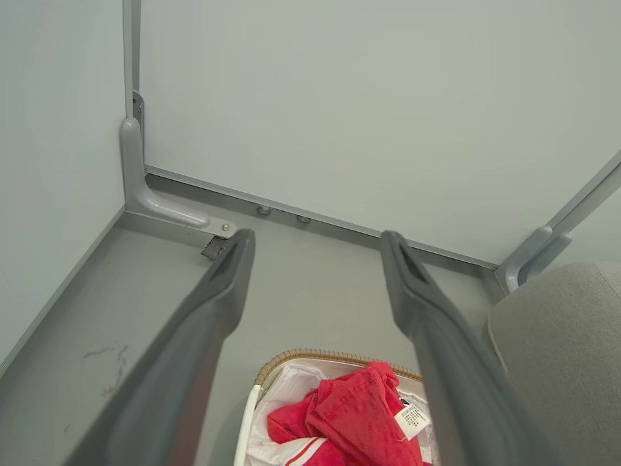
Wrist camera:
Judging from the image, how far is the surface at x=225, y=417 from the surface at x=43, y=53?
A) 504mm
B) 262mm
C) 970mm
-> A) 504mm
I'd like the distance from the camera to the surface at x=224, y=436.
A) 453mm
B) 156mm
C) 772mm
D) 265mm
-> A) 453mm
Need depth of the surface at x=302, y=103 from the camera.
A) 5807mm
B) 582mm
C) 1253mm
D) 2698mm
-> B) 582mm
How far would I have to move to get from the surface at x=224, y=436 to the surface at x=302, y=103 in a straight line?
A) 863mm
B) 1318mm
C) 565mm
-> C) 565mm
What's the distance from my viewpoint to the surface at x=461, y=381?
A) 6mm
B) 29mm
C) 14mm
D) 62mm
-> D) 62mm
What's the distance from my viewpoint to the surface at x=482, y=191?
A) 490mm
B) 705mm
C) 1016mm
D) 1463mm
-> B) 705mm
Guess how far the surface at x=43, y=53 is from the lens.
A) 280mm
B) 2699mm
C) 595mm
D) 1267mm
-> A) 280mm
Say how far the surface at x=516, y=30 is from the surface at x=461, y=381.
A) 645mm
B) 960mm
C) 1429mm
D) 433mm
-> A) 645mm
